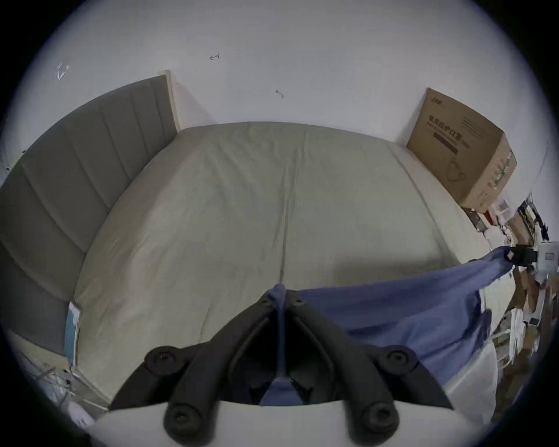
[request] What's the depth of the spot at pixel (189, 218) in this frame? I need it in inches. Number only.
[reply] 13.5
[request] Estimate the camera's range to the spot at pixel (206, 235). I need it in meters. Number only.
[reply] 0.319
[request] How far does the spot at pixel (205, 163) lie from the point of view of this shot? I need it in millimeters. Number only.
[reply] 489
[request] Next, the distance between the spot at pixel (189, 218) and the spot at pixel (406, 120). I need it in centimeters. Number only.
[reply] 129.8
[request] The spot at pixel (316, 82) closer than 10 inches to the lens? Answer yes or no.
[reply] No
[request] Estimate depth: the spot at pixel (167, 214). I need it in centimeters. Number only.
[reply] 34.9
